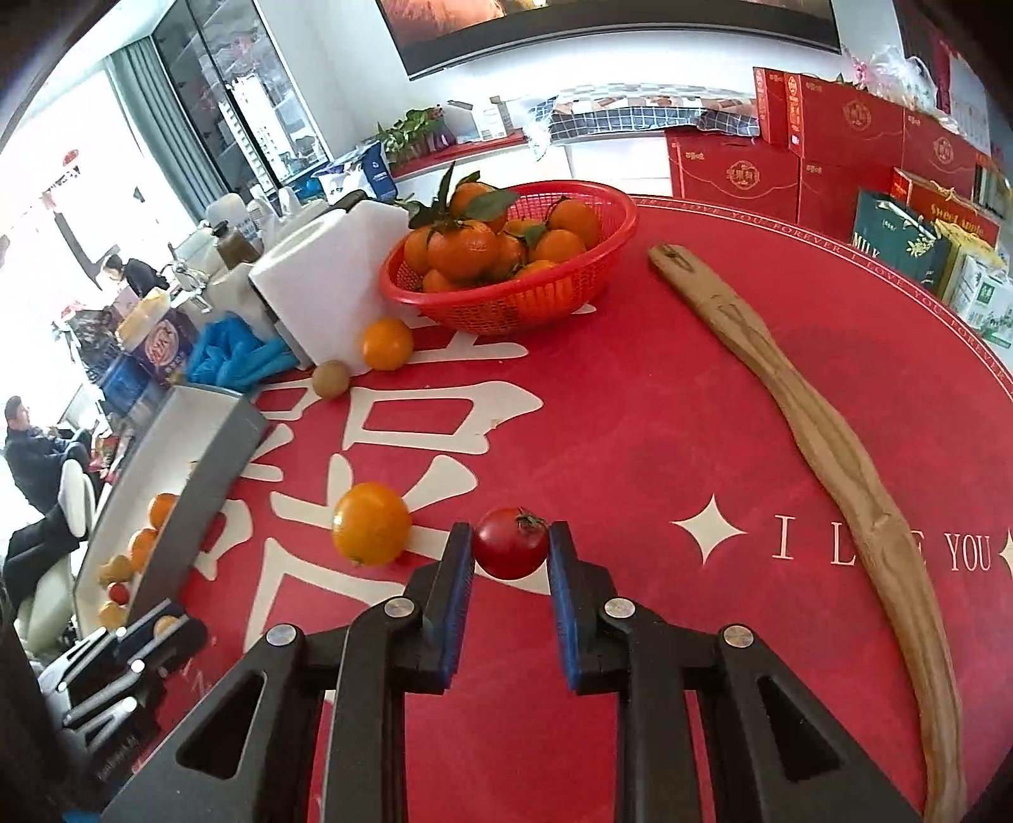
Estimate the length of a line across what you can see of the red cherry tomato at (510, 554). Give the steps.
True size ~ 2.2 cm
Edges: (510, 507), (510, 580)
Apparent size = 580 - 507 = 73 px
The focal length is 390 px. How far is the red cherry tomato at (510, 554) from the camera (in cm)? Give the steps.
Depth = focal length * true size / apparent size = 390 * 2.2 / 73 = 11.8 cm
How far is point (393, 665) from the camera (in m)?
0.062
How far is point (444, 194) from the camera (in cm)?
21.0
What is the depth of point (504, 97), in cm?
121.7
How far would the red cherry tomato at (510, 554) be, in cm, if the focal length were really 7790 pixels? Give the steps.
Depth = focal length * true size / apparent size = 7790 * 2.2 / 73 = 234.8 cm
